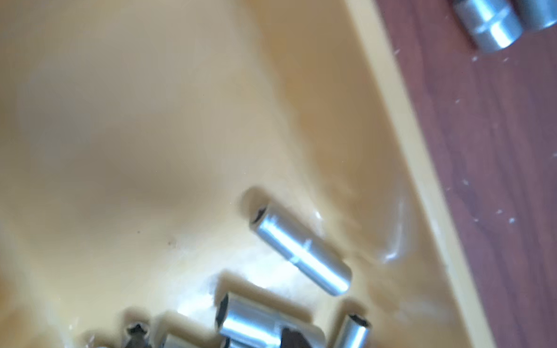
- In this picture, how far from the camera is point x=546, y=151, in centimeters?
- Roughly 16.8cm
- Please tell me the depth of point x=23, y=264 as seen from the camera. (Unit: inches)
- Roughly 5.0in
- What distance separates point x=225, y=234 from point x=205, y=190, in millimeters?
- Roughly 21mm
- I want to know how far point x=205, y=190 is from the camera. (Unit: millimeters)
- Roughly 138mm
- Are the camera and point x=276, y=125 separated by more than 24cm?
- No
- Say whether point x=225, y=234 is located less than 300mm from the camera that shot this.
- Yes
